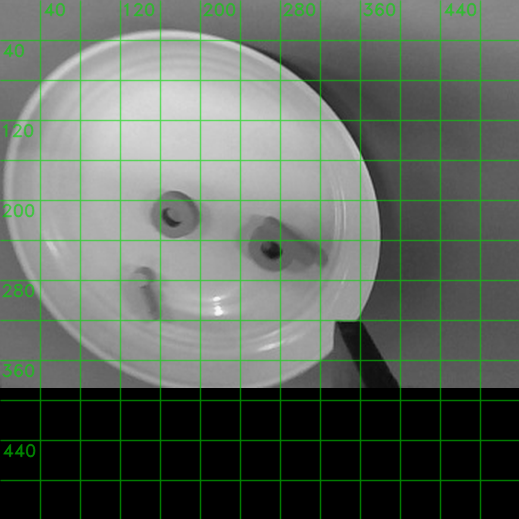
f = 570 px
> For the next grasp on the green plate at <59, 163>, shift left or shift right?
left
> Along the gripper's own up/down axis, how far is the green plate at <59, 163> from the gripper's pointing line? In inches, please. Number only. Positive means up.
0.9
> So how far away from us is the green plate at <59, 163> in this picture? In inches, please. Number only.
12.5
